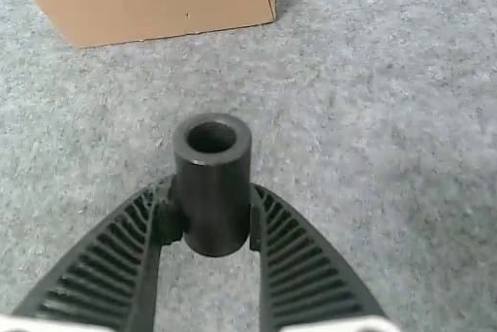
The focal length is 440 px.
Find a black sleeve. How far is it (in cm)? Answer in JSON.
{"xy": [212, 179], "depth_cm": 11.2}
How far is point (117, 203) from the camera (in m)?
0.308
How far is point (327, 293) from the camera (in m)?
0.088
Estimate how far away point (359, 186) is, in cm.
27.4
